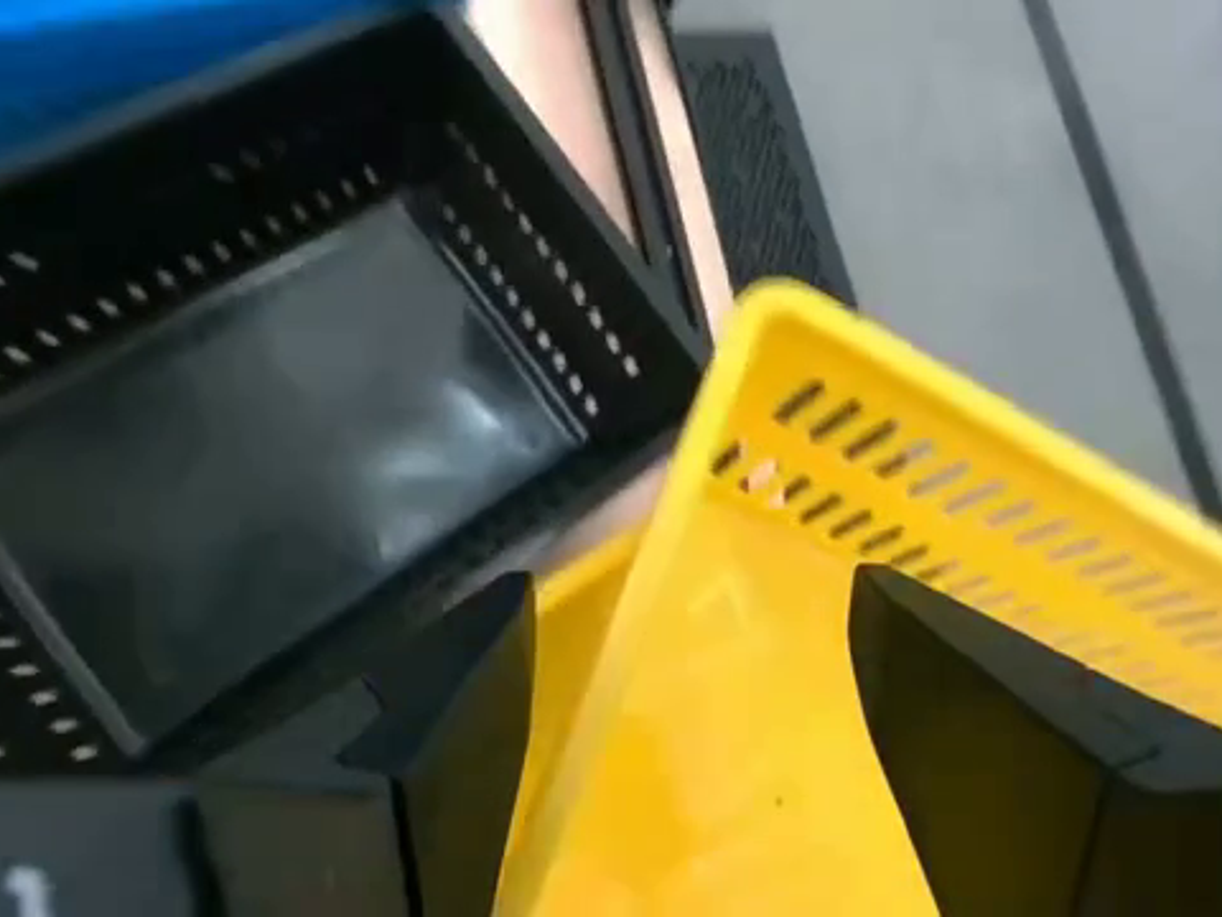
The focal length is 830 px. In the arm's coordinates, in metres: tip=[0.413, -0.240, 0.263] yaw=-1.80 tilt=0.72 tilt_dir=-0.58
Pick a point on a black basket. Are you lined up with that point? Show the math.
Black basket: at (235, 373)
Going straight down, the gripper lands at: (525, 665)
Error right in the picture ≈ -0.080 m
Error up in the picture ≈ 0.072 m
Picture right, in the arm's axes = (cos(yaw), sin(yaw)) = (cos(-1.80), sin(-1.80)) = (-0.227, -0.974)
Picture up, in the arm's axes = (-sin(yaw), cos(yaw)) = (0.974, -0.227)
Move = error right · picture right + error up · picture up = -0.080 · (-0.227, -0.974) + 0.072 · (0.974, -0.227) = (0.088, 0.062) m
Goal = tip + move = (0.413, -0.240) + (0.088, 0.062) = (0.501, -0.178) m
Length of the move = √(0.088² + 0.062²) = 0.108 m
Lined up (within 0.02 m)? 0.108 ≥ 0.02, so no
